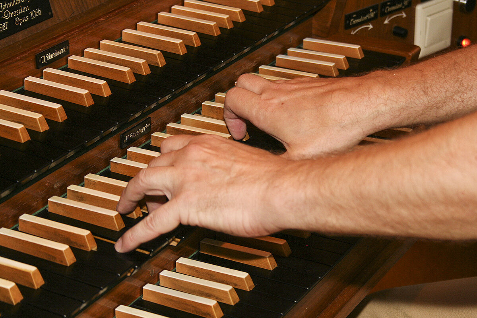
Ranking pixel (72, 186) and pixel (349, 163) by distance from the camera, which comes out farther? pixel (72, 186)
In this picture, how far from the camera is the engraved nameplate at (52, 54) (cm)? 111.5 cm
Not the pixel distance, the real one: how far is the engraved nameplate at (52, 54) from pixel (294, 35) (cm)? 39.7 cm
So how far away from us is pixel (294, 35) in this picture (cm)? 135.2 cm
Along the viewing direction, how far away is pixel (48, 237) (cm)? 98.2 cm
